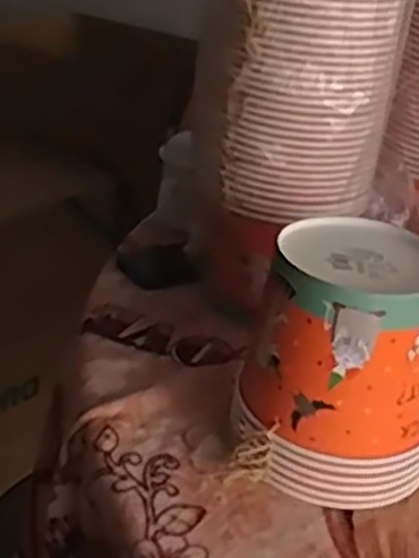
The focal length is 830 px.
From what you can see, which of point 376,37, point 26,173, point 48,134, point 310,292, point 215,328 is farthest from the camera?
point 48,134

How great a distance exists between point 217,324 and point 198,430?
0.163 m

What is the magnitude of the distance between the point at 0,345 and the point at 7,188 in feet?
0.990

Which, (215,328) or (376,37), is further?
(215,328)

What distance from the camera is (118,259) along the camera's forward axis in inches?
38.12

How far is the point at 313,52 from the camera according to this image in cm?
70.5

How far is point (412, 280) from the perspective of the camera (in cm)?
61.9

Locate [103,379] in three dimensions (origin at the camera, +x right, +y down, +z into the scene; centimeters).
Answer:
(-9.6, 9.0, 75.1)

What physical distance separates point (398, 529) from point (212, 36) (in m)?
0.481

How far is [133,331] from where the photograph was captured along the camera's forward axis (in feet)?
2.724

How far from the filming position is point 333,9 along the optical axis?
69.3 centimetres

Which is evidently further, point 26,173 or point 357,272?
point 26,173

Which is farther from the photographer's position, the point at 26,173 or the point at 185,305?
the point at 26,173

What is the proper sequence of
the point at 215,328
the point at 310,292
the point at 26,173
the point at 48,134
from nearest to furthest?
1. the point at 310,292
2. the point at 215,328
3. the point at 26,173
4. the point at 48,134

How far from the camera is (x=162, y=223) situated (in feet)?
3.279

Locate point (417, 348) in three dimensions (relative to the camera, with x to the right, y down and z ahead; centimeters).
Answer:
(14.9, 4.9, 61.0)

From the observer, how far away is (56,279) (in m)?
1.560

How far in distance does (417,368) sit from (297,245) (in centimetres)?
12.5

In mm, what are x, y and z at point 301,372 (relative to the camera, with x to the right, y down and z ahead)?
(67, 68, 616)

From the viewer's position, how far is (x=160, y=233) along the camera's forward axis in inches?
38.83

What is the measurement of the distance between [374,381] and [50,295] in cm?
104.8

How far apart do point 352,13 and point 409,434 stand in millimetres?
347

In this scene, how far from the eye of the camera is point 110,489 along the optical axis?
0.639m
